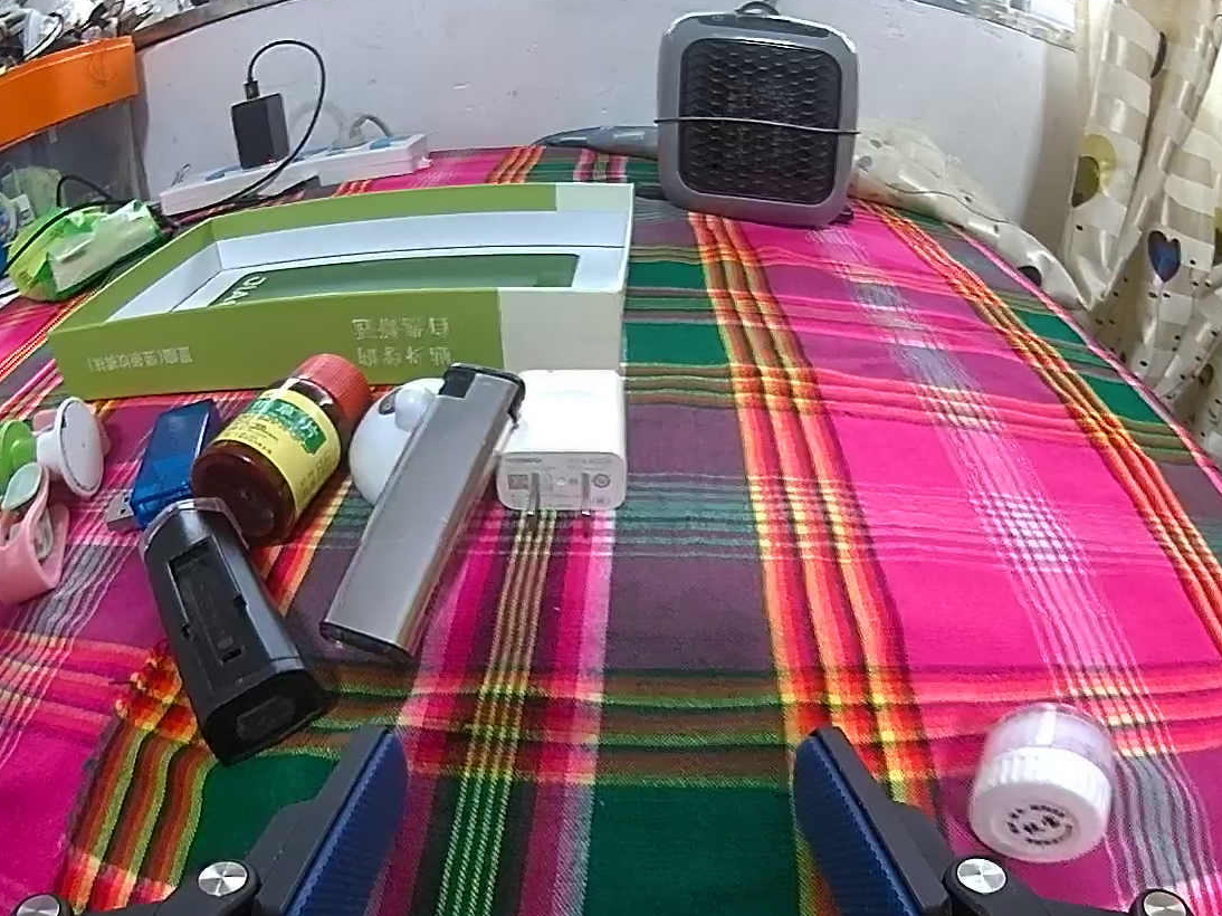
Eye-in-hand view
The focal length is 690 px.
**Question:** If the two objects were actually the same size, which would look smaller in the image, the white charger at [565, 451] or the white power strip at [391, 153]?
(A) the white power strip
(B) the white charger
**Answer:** A

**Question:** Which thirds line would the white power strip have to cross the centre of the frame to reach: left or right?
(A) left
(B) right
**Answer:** B

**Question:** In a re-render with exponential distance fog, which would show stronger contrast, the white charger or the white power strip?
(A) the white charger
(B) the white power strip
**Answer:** A

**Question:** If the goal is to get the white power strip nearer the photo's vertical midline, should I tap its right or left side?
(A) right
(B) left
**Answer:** B

